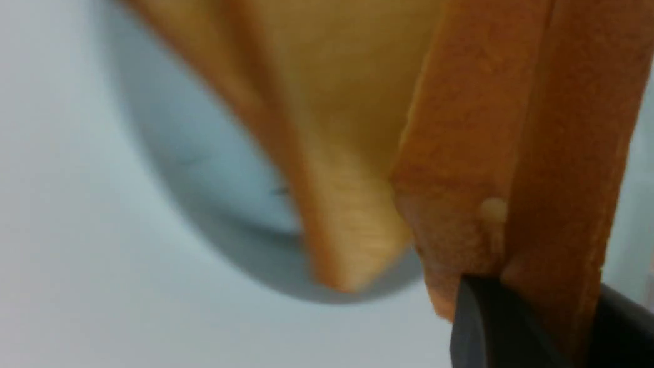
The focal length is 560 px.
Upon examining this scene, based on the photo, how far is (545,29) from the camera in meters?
0.084

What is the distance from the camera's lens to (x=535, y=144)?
3.42 inches

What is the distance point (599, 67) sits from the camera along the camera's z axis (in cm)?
8.3

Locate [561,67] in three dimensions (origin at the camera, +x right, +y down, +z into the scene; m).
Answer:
(0.034, -0.017, 0.084)

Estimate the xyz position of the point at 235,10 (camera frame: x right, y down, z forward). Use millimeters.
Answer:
(-23, -44, 143)

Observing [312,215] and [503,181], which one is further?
[312,215]

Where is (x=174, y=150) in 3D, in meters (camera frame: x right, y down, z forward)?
(-0.044, -0.010, 0.161)

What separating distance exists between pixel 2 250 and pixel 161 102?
0.182 feet

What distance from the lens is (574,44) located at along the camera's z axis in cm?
8.3

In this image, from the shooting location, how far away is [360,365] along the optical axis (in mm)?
232

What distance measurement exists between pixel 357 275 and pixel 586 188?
9.5 centimetres

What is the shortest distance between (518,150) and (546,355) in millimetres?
33

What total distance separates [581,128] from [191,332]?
0.133m

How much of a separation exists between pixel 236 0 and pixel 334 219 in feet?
0.214

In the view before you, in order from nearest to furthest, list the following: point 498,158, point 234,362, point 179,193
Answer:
point 498,158
point 179,193
point 234,362

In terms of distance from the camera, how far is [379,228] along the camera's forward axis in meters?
0.175

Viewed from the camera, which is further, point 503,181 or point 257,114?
point 257,114

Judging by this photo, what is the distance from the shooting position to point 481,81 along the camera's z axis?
8.5cm

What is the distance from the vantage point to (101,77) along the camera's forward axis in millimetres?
149

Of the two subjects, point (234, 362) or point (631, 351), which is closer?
point (631, 351)

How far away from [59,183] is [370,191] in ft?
0.283

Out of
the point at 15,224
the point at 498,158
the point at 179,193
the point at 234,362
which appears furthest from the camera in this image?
the point at 234,362

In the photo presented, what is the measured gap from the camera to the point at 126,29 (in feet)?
0.488
